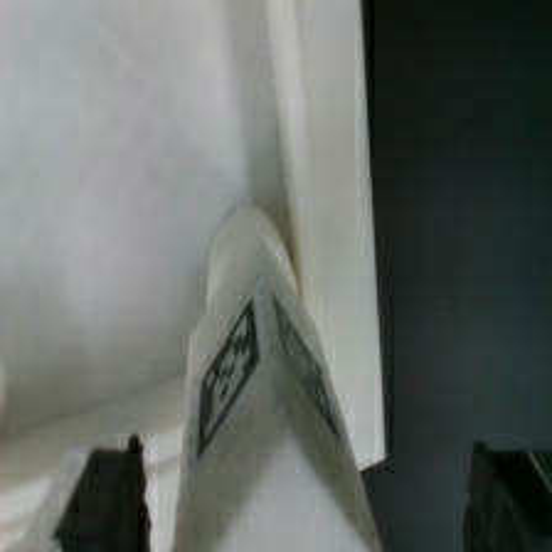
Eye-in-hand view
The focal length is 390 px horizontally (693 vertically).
1. What distance separates the spot at pixel (156,476) from the camera? In inches, please. Round it.
6
2. What distance separates the spot at pixel (139,117) from the camera? In inches, please. Round it.
6
3. What distance separates the leg at pixel (257,370) from the camera? In inches, please. Round it.
3
4. What distance separates the spot at pixel (296,109) from the camera? In inches, please. Round it.
5
5. What distance separates the spot at pixel (528,200) from the camera? In inches, please. Round it.
7
6. What distance separates the spot at pixel (190,94) from the camera? In inches, please. Round it.
6
7. What depth does the camera see the spot at pixel (55,232) at? In inches, please. Round it.
6
8. What's the depth of the spot at pixel (156,486) in this frame? In inches, please. Round it.
6
